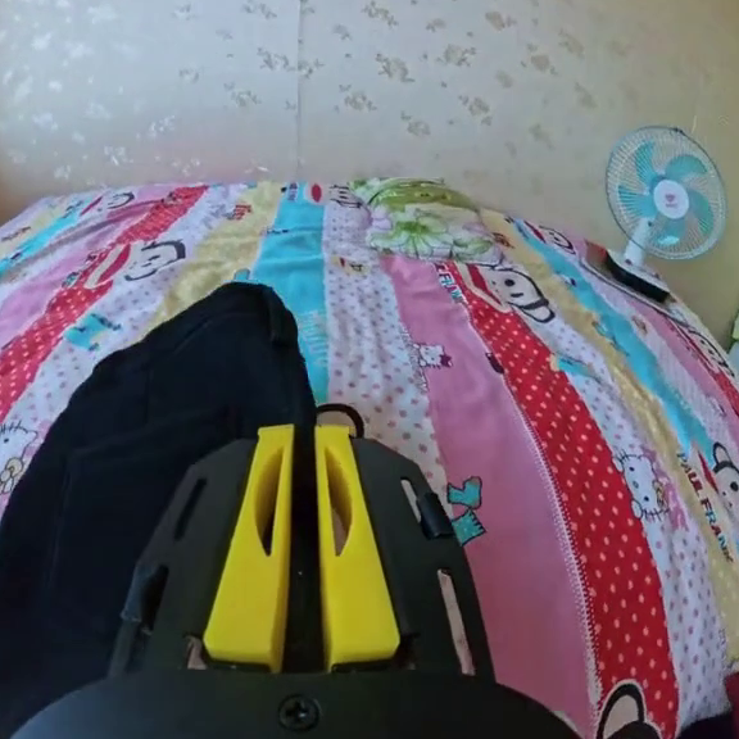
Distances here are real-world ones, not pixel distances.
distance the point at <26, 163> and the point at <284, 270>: 1.204 m
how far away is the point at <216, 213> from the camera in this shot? 0.725 m
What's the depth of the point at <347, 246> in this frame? 0.658 m
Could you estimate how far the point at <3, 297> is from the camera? 0.415 m
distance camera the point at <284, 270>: 0.541 m
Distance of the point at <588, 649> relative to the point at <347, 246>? 0.668 m
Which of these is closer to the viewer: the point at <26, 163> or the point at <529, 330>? The point at <529, 330>
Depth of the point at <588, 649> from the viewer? 0.202 m
